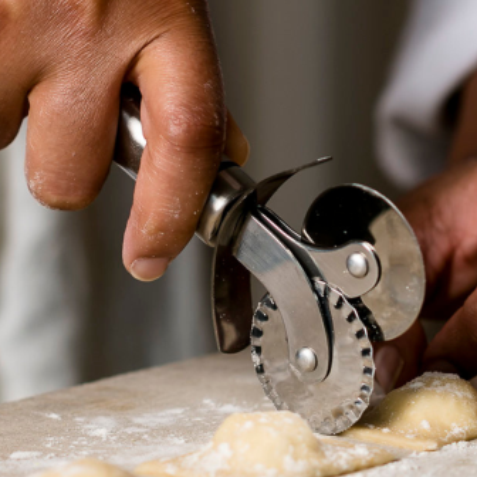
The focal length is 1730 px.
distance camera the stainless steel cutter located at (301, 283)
around 505 millimetres
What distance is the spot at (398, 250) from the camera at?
around 501 millimetres
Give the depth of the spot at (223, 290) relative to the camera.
around 530 millimetres
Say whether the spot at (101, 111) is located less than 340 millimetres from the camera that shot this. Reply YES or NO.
NO
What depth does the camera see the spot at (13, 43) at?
around 496 millimetres
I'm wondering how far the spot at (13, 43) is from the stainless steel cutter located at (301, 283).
around 107 millimetres
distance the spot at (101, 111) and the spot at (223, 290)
around 66 millimetres
